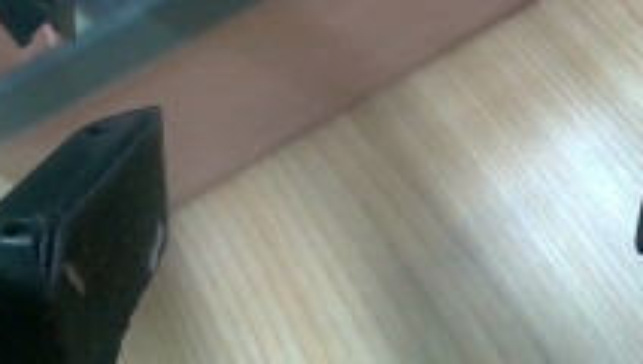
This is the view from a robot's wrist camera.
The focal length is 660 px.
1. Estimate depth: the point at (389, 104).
21.9 cm
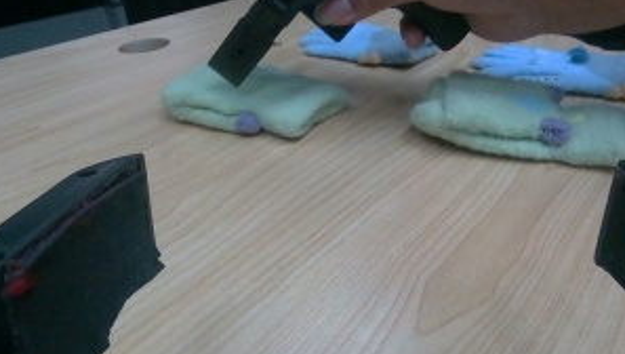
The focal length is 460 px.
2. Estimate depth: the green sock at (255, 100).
28.6 cm
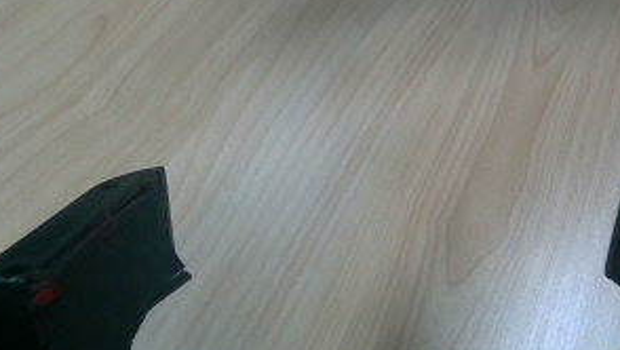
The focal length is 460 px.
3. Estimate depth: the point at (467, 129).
20.8 cm
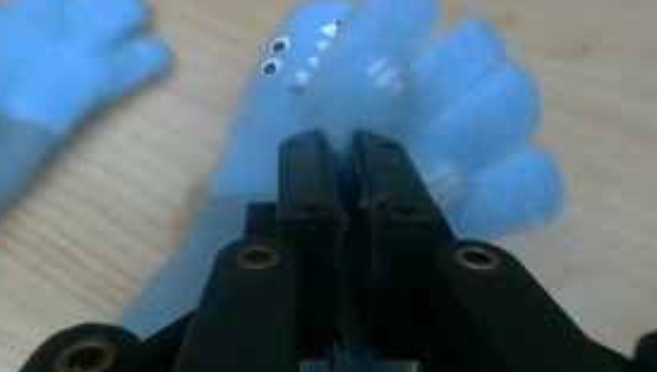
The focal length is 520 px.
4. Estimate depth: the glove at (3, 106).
17.1 cm
